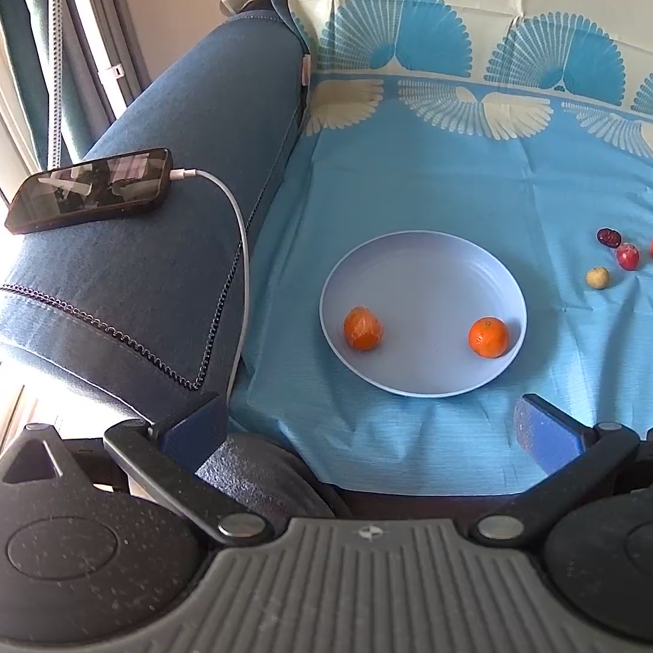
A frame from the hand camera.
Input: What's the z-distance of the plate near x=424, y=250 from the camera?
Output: approximately 0.48 m
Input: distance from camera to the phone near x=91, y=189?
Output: approximately 0.32 m
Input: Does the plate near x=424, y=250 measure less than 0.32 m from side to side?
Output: yes
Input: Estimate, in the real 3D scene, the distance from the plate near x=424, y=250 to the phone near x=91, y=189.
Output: approximately 0.34 m
